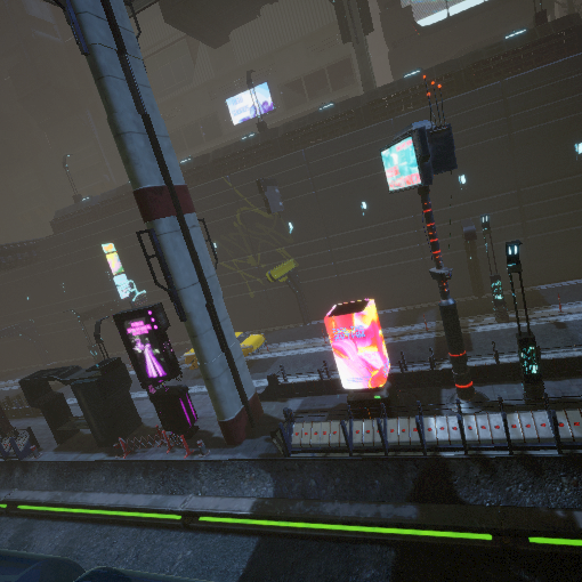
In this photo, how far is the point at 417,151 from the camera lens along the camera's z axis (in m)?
9.64

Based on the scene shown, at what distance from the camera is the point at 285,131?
2479 cm

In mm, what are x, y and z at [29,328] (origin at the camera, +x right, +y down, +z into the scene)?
(-26210, 3670, 39353)

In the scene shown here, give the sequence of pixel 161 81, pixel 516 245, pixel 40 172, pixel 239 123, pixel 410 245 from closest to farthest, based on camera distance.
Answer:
pixel 516 245 → pixel 410 245 → pixel 239 123 → pixel 161 81 → pixel 40 172

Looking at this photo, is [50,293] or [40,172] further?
[40,172]

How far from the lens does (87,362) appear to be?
36144 mm

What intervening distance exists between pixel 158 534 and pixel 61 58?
53682mm

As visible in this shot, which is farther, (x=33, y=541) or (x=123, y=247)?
(x=123, y=247)

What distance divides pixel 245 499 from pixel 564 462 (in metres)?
9.55

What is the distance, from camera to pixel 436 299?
78.1ft

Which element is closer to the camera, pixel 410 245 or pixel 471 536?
pixel 471 536

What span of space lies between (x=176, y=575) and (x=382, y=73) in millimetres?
79577

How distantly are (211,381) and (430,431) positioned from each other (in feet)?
26.2

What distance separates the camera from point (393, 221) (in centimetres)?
2317

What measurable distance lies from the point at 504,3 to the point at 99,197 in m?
35.7

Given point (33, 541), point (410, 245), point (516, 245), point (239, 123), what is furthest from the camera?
point (239, 123)

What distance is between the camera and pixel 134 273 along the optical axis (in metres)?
33.1

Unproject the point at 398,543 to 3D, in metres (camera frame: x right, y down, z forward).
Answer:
(2.93, 6.77, 9.70)

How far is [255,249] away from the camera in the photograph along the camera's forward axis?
2788 cm

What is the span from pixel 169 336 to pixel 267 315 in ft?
33.8

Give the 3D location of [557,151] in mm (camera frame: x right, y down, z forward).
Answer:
(14747, -7742, 18853)

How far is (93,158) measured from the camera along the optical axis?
49.7 m

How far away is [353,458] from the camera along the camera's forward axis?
39.2 feet
